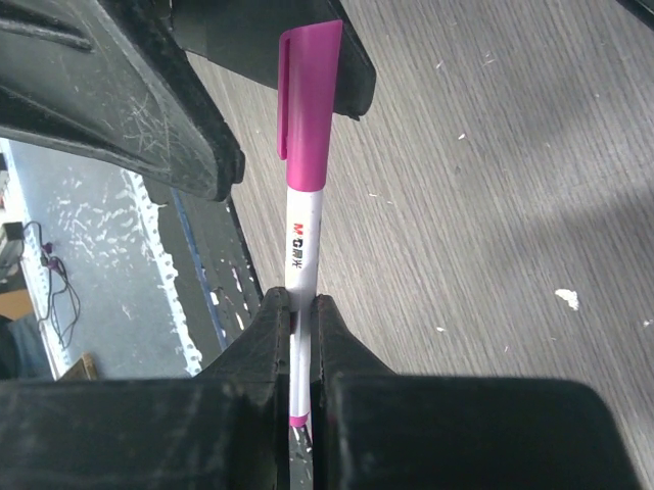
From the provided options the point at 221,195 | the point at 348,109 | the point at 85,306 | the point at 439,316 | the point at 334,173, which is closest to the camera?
the point at 221,195

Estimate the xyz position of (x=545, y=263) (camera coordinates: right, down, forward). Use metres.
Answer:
(0.091, 0.008, 0.188)

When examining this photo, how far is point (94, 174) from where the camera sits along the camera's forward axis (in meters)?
0.461

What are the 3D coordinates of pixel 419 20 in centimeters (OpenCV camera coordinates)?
(4.3, -10.4, 20.6)

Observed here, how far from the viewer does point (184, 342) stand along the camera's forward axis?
395 mm

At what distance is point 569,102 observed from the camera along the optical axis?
173 millimetres

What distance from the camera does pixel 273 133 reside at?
0.921ft

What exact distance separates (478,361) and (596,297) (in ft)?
0.202

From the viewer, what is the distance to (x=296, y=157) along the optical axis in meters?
0.113

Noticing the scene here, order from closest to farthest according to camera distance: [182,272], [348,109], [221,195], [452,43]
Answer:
[221,195] < [348,109] < [452,43] < [182,272]

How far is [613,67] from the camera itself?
16.2 cm

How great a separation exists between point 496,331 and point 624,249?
6.4cm

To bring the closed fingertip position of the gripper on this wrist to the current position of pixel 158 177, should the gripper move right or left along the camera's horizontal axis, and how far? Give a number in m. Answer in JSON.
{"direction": "left", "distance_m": 0.027}

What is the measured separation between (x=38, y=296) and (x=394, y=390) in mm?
789

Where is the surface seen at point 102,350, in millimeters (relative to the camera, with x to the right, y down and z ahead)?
(-275, 130, 528)

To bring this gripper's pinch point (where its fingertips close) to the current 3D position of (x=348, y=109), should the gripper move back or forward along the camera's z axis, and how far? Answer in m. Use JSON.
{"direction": "back", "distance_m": 0.029}

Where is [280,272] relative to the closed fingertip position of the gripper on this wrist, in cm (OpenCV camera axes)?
(-2.4, -0.2, 14.9)

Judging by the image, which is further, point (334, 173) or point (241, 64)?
point (334, 173)

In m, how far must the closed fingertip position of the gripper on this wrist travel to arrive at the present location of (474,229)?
0.099

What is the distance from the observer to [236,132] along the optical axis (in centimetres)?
30.5

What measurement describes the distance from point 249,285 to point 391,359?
124 millimetres

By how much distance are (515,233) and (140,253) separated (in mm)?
348

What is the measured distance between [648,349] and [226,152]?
175 millimetres

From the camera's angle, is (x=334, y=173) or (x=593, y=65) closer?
(x=593, y=65)

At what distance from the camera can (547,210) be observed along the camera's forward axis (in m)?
0.184

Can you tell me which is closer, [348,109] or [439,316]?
[348,109]

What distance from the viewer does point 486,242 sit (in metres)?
0.203
